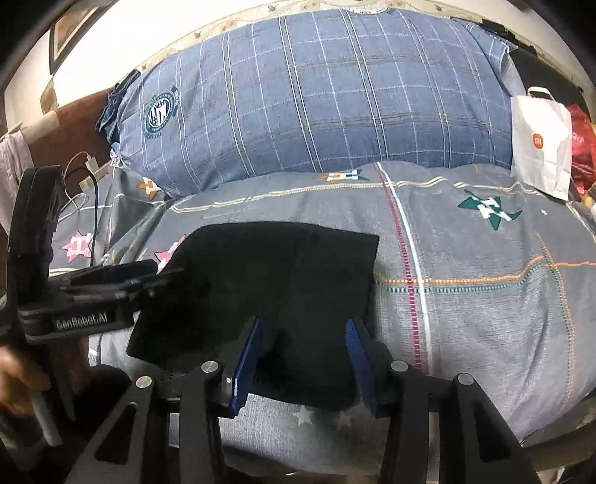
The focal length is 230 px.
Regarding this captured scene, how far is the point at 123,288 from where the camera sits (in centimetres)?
11.1

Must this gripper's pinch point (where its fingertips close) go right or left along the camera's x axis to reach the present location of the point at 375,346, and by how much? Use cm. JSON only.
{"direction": "right", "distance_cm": 3.1}

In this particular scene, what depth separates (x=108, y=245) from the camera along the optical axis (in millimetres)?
380

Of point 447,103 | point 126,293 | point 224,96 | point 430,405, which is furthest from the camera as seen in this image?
point 224,96

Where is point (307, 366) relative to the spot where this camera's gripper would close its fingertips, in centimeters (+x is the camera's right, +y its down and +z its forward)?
(0.4, 2.4, -0.4)

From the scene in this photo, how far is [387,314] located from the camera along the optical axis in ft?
0.595

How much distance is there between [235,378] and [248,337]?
0.025 m

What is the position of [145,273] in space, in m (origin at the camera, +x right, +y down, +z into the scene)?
(-0.156, 0.010, 0.195)

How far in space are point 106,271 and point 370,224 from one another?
0.289 meters

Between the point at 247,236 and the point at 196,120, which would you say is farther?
the point at 196,120

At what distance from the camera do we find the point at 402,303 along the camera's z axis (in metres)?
0.184

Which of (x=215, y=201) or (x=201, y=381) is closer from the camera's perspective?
(x=201, y=381)

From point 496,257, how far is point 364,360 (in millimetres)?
217

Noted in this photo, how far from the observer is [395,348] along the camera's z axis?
161 millimetres

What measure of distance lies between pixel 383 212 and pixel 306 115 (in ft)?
1.010

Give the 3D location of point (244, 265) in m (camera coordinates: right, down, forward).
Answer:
(-0.042, 0.002, 0.174)

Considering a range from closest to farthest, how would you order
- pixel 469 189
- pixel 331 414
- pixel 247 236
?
pixel 331 414 → pixel 247 236 → pixel 469 189

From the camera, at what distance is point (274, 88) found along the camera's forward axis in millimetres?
407

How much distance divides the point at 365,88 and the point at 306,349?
509 millimetres

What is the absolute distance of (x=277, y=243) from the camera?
176mm

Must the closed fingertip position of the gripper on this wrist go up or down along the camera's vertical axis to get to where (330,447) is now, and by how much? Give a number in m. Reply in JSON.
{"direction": "down", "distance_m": 0.097}

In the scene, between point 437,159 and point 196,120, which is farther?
point 196,120

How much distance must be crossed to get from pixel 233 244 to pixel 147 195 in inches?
20.84

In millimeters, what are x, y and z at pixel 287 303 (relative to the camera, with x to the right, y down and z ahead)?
(-8, 26, 149)

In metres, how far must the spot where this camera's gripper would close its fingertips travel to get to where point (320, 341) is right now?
0.015

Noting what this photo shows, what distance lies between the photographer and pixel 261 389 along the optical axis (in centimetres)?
13.3

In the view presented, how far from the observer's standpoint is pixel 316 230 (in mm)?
175
